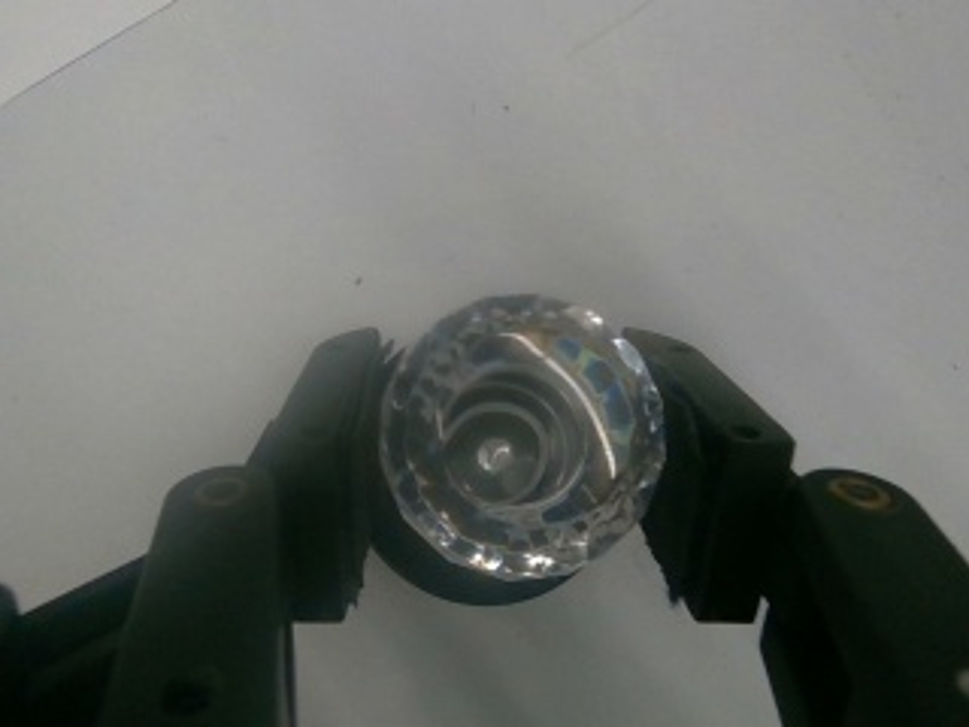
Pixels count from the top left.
What width must the gripper clear to close on the round stamp?
Approx. 0.038 meters
